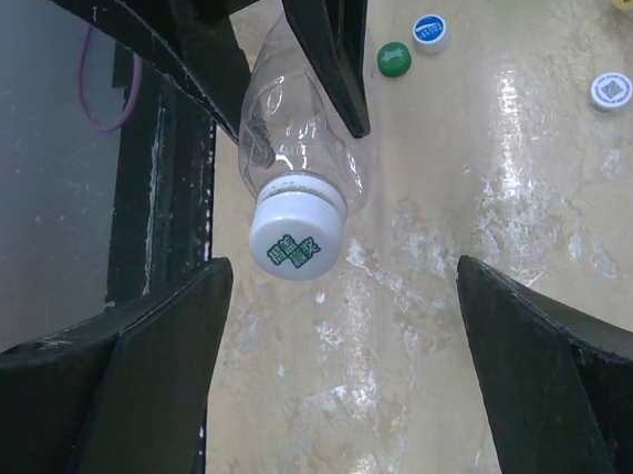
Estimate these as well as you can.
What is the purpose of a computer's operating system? An operating system manages a computer's hardware and allows other programs to run.
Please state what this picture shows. The picture shows a clear plastic bottle with a white cap held between dark gripper fingers above a worn, light-coloured surface.
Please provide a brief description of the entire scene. A transparent bottle with a white cap bearing a green design is held by black gripper fingers, while two further dark jaws appear at the lower left and lower right. Several loose caps, including a green one and white ones with blue markings, lie on a scuffed beige surface. A dark edge and a grey area with a purple loop are visible on the left.
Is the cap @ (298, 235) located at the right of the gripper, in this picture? nope
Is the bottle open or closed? Closed, with its cap on.
